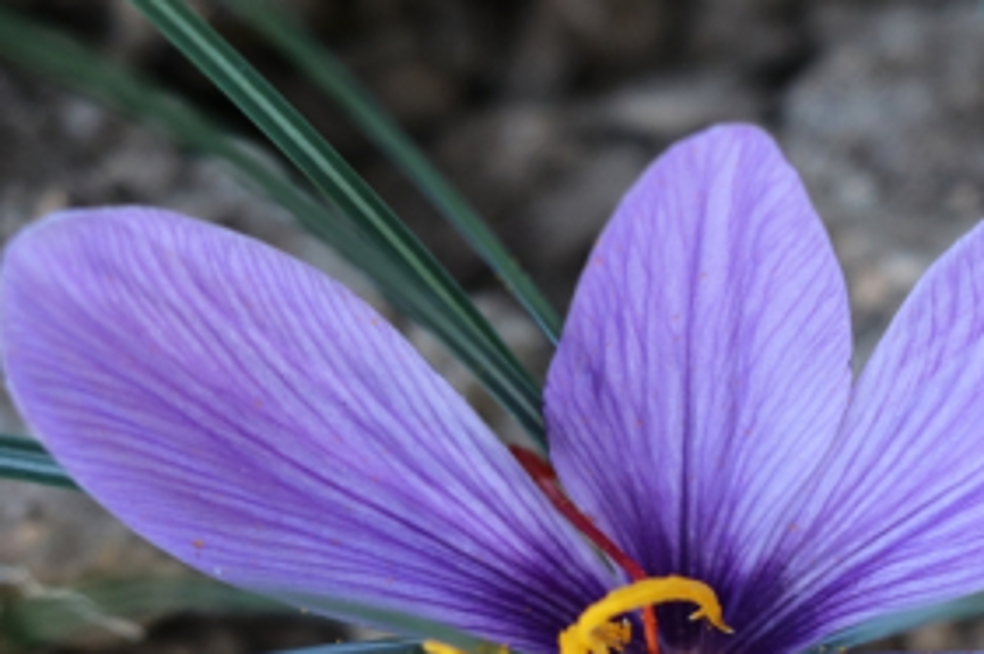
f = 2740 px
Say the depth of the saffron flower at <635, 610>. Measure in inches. 6.1
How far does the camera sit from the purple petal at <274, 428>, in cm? 14.5
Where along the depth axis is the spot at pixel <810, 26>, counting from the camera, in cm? 22.1
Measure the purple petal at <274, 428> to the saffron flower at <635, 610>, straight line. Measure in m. 0.024
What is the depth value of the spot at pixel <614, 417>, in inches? 5.9
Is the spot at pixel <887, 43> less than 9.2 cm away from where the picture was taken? No
